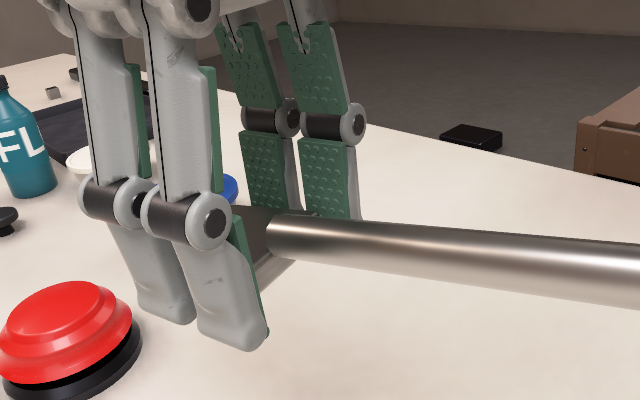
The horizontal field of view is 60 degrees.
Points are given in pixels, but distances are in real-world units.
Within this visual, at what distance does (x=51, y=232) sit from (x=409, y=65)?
13.723ft

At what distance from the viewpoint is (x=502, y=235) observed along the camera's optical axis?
0.147 metres

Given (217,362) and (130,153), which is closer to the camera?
(130,153)

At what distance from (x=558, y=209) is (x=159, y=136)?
0.528 metres

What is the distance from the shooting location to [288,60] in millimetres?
195

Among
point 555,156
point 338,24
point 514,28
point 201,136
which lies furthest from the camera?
point 338,24

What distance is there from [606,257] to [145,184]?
12.6 centimetres

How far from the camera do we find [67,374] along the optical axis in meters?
0.409

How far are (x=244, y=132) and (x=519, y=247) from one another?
4.85 inches

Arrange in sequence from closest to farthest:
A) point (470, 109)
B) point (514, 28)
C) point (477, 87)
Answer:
point (470, 109) → point (477, 87) → point (514, 28)

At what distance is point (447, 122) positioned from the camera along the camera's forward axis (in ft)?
10.713

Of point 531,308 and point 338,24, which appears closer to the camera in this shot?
point 531,308

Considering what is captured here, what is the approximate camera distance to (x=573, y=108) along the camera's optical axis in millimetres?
3208

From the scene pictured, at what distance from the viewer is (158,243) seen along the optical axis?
0.175 meters

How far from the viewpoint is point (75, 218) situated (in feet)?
2.342

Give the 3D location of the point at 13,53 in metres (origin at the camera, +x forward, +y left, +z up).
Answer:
(4.720, 2.622, 1.253)

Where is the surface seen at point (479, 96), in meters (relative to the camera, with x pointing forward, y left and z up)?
(3.619, -1.046, 0.679)

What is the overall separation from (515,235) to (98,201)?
0.120 m

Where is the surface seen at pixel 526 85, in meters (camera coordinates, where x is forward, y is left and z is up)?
(3.699, -1.384, 0.768)

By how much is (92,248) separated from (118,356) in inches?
9.14

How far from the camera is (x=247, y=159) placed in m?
0.228

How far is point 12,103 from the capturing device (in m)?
0.752
